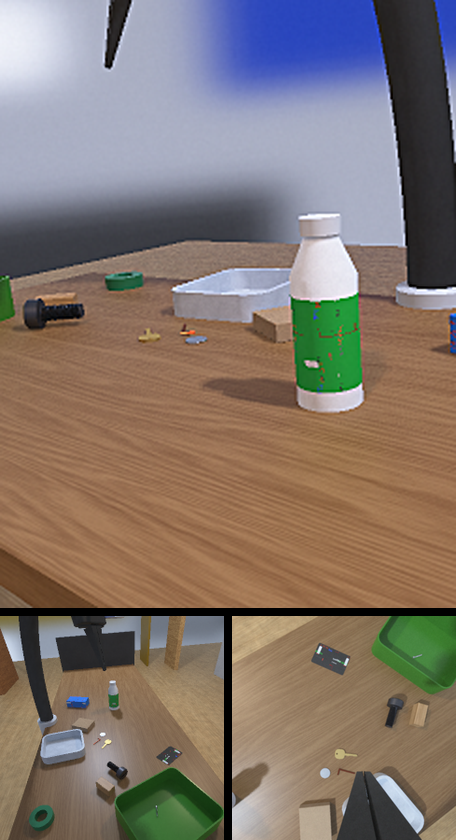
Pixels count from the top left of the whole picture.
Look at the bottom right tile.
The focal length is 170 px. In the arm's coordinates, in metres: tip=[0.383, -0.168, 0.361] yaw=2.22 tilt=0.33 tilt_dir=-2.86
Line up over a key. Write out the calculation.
Key: at (342, 754)
Where the gripper would land: (338, 749)
Error right in the image ≈ 0.011 m
Error up in the image ≈ -0.011 m
Image right, in the arm's axes = (cos(yaw), sin(yaw)) = (cos(2.22), sin(2.22)) = (-0.605, 0.797)
Image up, in the arm's axes = (-sin(yaw), cos(yaw)) = (-0.797, -0.605)
Move = error right · image right + error up · image up = 0.011 · (-0.605, 0.797) + (-0.011) · (-0.797, -0.605) = (0.002, 0.015) m
Target = tip + move = (0.383, -0.168) + (0.002, 0.015) = (0.385, -0.153) m
Distance to move = √(0.002² + 0.015²) = 0.015 m
Lined up already (within 0.02 m)? 0.015 < 0.02, so yes
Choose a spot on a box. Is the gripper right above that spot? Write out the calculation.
Box: at (315, 821)
Where the gripper would land: (338, 749)
Error right in the image ≈ -0.054 m
Error up in the image ≈ -0.159 m
Image right, in the arm's axes = (cos(yaw), sin(yaw)) = (cos(2.22), sin(2.22)) = (-0.605, 0.797)
Image up, in the arm's axes = (-sin(yaw), cos(yaw)) = (-0.797, -0.605)
Move = error right · image right + error up · image up = -0.054 · (-0.605, 0.797) + (-0.159) · (-0.797, -0.605) = (0.159, 0.053) m
Target = tip + move = (0.383, -0.168) + (0.159, 0.053) = (0.542, -0.115) m
Distance to move = √(0.159² + 0.053²) = 0.168 m
Lined up (within 0.02 m)? 0.168 ≥ 0.02, so no
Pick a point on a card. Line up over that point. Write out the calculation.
Card: at (330, 659)
Where the gripper would land: (338, 749)
Error right in the image ≈ -0.017 m
Error up in the image ≈ 0.226 m
Image right, in the arm's axes = (cos(yaw), sin(yaw)) = (cos(2.22), sin(2.22)) = (-0.605, 0.797)
Image up, in the arm's axes = (-sin(yaw), cos(yaw)) = (-0.797, -0.605)
Move = error right · image right + error up · image up = -0.017 · (-0.605, 0.797) + 0.226 · (-0.797, -0.605) = (-0.170, -0.150) m
Target = tip + move = (0.383, -0.168) + (-0.170, -0.150) = (0.213, -0.318) m
Distance to move = √((-0.170)² + (-0.150)²) = 0.227 m
Lined up already (within 0.02 m)? 0.227 ≥ 0.02, so no
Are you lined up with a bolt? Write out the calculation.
Bolt: at (394, 707)
Where the gripper would land: (338, 749)
Error right in the image ≈ 0.133 m
Error up in the image ≈ 0.100 m
Image right, in the arm's axes = (cos(yaw), sin(yaw)) = (cos(2.22), sin(2.22)) = (-0.605, 0.797)
Image up, in the arm's axes = (-sin(yaw), cos(yaw)) = (-0.797, -0.605)
Move = error right · image right + error up · image up = 0.133 · (-0.605, 0.797) + 0.100 · (-0.797, -0.605) = (-0.160, 0.046) m
Target = tip + move = (0.383, -0.168) + (-0.160, 0.046) = (0.223, -0.122) m
Distance to move = √((-0.160)² + 0.046²) = 0.166 m
Lined up (within 0.02 m)? 0.166 ≥ 0.02, so no
